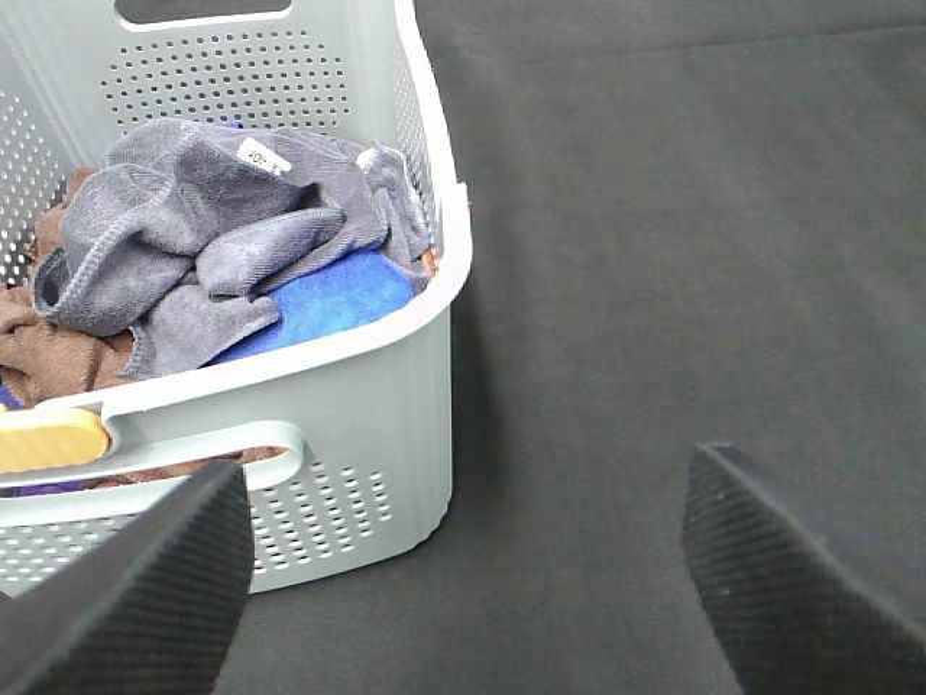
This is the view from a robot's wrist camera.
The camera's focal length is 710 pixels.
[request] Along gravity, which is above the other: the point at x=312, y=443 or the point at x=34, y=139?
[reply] the point at x=312, y=443
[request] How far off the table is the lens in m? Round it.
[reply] ~0.36 m
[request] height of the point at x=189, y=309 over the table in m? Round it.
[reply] ~0.07 m
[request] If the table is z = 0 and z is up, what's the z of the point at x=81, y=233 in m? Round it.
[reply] ~0.10 m
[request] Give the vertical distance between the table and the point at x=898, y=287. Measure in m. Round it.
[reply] ~0.00 m
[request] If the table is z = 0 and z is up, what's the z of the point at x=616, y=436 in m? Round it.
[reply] ~0.00 m
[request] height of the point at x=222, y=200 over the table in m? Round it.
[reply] ~0.10 m
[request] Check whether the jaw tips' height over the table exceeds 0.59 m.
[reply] no
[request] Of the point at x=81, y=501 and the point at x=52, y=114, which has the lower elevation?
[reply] the point at x=52, y=114
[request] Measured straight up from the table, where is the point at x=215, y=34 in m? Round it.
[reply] ~0.12 m
